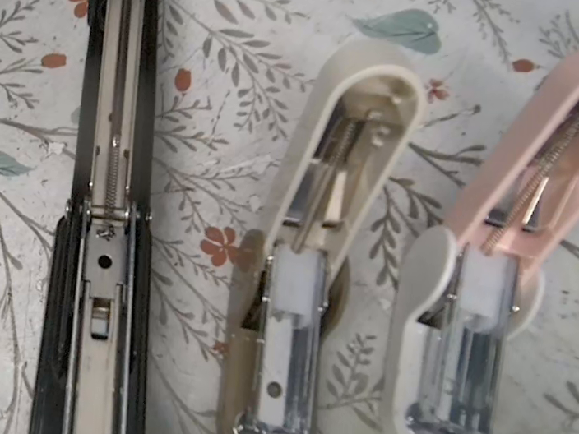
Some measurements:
- farther item, pixel (x=0, y=90) vs pixel (x=415, y=59): Pixel (x=415, y=59).
- depth of pixel (x=287, y=391): 16.4cm.
- depth of pixel (x=233, y=25): 22.8cm.
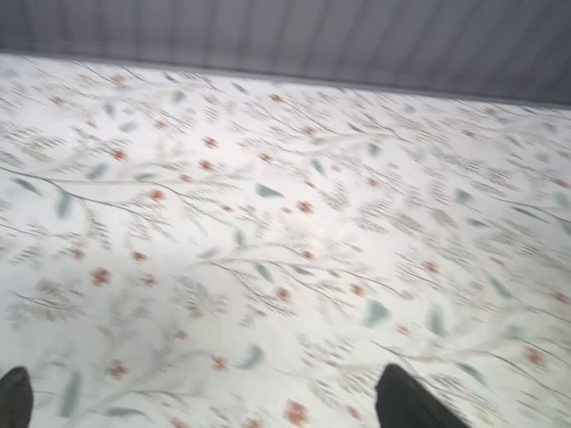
- depth of pixel (x=301, y=309): 35.1cm.
- depth of pixel (x=113, y=160): 37.8cm.
